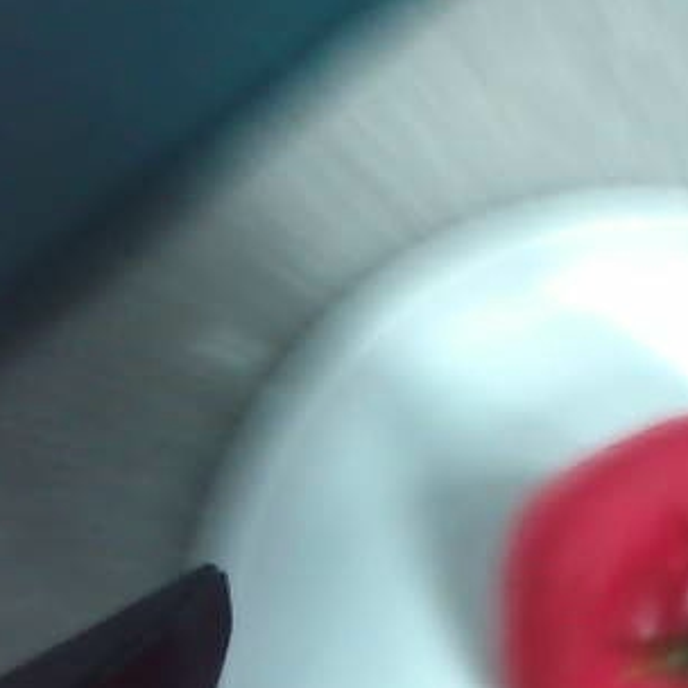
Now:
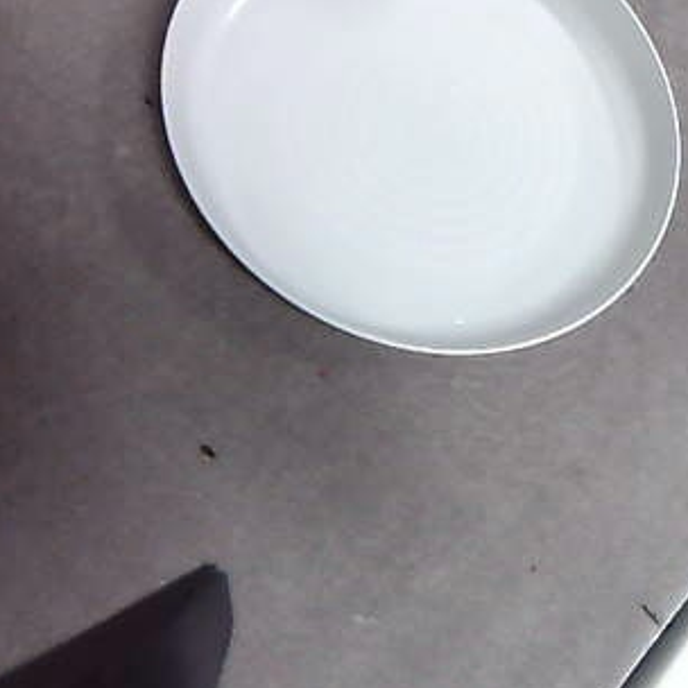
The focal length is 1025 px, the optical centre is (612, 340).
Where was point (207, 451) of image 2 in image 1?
out of view
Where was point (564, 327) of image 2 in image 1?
out of view
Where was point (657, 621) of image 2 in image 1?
out of view
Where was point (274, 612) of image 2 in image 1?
out of view
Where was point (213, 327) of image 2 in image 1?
out of view
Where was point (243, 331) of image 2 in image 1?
out of view
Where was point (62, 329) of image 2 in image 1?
out of view
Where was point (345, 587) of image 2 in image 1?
out of view
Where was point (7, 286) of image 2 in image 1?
out of view
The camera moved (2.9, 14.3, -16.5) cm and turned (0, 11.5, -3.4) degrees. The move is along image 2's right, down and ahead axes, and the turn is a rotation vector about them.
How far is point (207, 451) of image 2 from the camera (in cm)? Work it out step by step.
Match in image 1: out of view, so can't triangulate
Depth by eye ~ 32.7 cm
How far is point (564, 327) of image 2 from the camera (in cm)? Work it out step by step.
Match in image 1: out of view, so can't triangulate
Depth by eye ~ 37.0 cm
